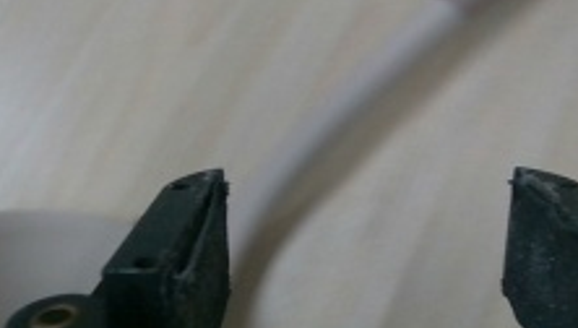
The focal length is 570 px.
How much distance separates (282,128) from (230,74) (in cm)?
3.3

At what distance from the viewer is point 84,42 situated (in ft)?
0.801

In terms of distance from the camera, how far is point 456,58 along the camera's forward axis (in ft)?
0.642

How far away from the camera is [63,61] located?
243 millimetres

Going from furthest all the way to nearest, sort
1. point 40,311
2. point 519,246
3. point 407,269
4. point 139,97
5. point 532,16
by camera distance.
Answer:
point 139,97, point 532,16, point 407,269, point 519,246, point 40,311

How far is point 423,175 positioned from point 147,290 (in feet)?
0.418

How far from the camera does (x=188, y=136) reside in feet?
0.696

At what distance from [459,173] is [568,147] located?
0.115 ft

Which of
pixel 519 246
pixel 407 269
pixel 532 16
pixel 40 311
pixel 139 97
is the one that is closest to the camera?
pixel 40 311

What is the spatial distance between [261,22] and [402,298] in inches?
4.70

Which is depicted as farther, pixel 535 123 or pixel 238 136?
pixel 238 136

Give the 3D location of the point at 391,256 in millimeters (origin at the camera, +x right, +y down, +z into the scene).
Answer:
(32, 29, 175)

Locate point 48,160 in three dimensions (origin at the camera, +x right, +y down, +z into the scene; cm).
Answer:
(-9.3, -0.1, 22.5)

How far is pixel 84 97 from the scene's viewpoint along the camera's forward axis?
0.763ft

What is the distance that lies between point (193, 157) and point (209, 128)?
1.2cm

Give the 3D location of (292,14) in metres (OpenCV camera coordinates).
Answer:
(0.002, -0.058, 0.221)

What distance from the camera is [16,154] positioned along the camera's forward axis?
23.0cm

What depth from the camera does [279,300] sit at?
7.07 inches

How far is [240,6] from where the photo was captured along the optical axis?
0.229 metres

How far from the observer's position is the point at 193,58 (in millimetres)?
226

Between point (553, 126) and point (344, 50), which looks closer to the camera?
point (553, 126)

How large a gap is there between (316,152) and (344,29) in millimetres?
51

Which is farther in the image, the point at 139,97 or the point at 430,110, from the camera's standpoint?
the point at 139,97
